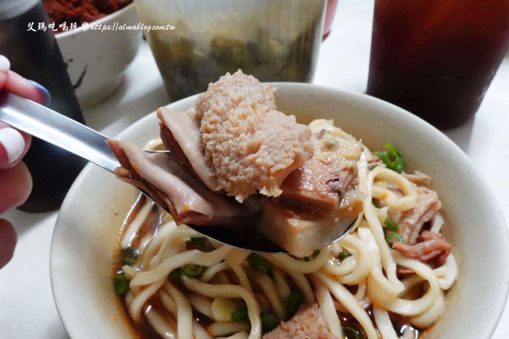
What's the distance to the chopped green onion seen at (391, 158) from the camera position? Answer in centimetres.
The camera's distance to the chopped green onion seen at (391, 158) comes out to 22.9 centimeters.
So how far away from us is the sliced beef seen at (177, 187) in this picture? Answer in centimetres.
In this image, the depth of the sliced beef seen at (177, 187) is roughly 16.4 centimeters.
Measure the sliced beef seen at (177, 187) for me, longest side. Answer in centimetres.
The object referred to as the sliced beef seen at (177, 187) is roughly 5.1 centimeters long.
